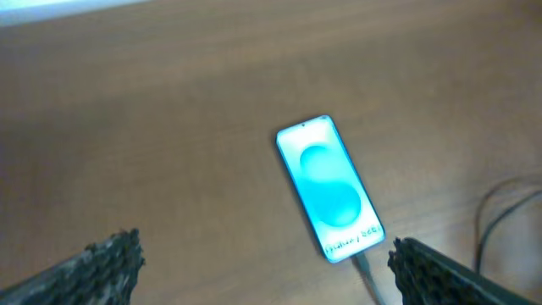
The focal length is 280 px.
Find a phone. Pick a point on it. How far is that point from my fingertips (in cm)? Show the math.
Where the fingertips would meet: pixel (268, 250), depth ≈ 9.5 cm
Phone: pixel (341, 213), depth ≈ 30.8 cm
Ahead = object depth - fingertip depth = 30.8 - 9.5 = 21.3 cm
Right of the fingertips ≈ 8.0 cm
Down from the fingertips ≈ 3.3 cm
Total distance = √(ahead² + right² + down²) = √(21.3² + 8.0² + 3.3²) = 23.0 cm
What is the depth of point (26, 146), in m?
0.309
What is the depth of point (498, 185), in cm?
34.5
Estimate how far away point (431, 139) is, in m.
0.355
